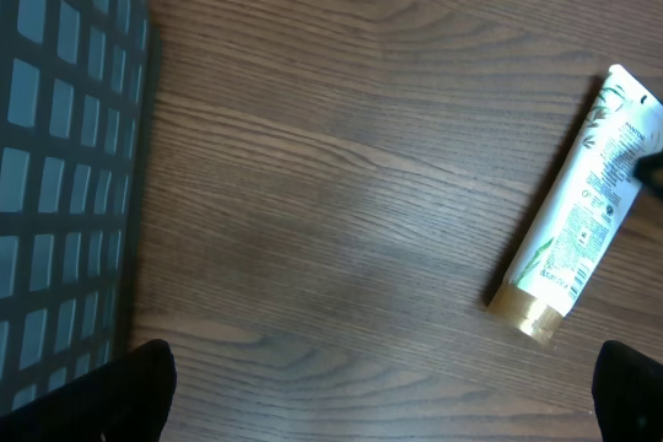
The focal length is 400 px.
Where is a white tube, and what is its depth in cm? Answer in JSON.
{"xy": [630, 127], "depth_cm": 28.7}
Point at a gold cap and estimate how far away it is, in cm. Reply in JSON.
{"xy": [529, 314], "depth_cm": 27.5}
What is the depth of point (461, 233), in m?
0.31
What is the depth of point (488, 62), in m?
0.32
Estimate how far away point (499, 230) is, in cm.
31.5
